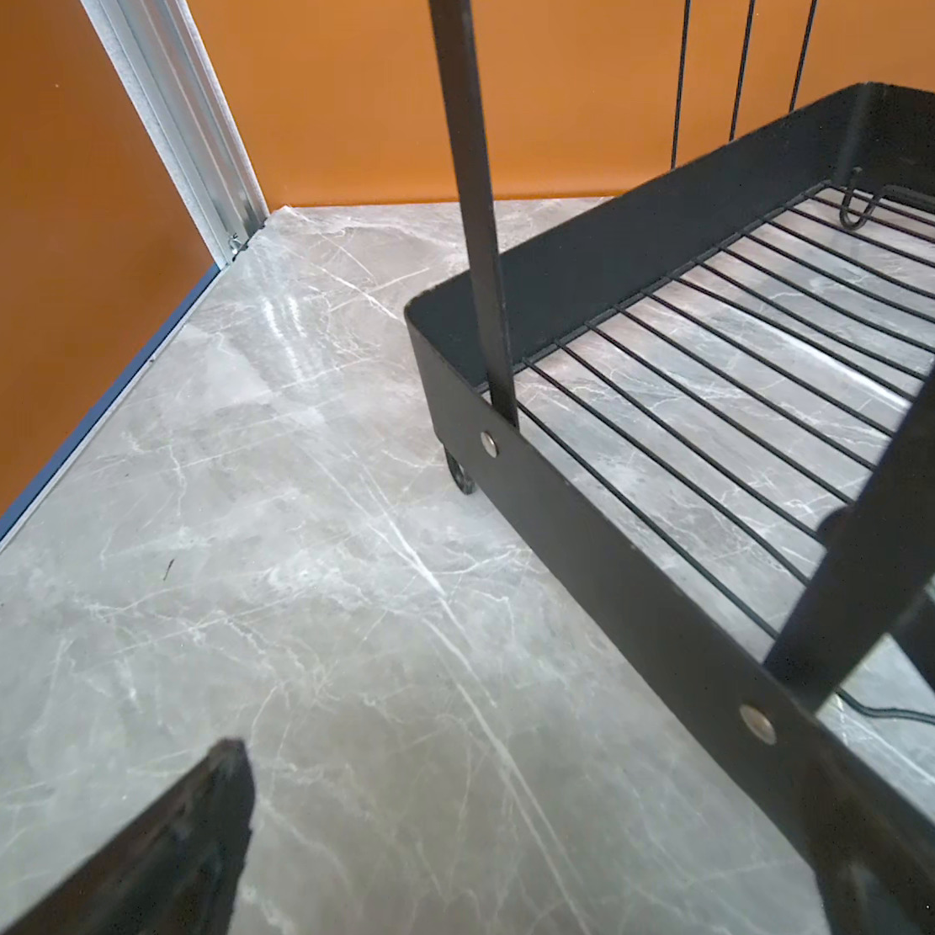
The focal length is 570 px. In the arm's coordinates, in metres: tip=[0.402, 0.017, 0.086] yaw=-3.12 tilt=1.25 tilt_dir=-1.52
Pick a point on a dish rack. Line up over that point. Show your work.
Dish rack: pixel (821, 410)
Going straight down, the gripper lands at: (546, 874)
Error right in the picture: about 0.121 m
Error up in the picture: about 0.145 m
Picture right, in the arm's axes = (cos(yaw), sin(yaw)) = (cos(-3.12), sin(-3.12)) = (-1.000, -0.022)
Picture up, in the arm's axes = (-sin(yaw), cos(yaw)) = (0.022, -1.000)
Move = error right * picture right + error up * picture up = 0.121 * (-1.000, -0.022) + 0.145 * (0.022, -1.000) = (-0.118, -0.148) m
New position = tip + move = (0.402, 0.017) + (-0.118, -0.148) = (0.284, -0.131) m
Distance to move = sqrt((-0.118)^2 + (-0.148)^2) = 0.189 m
Lined up before the move (within 0.02 m)? 0.189 >= 0.02, so no
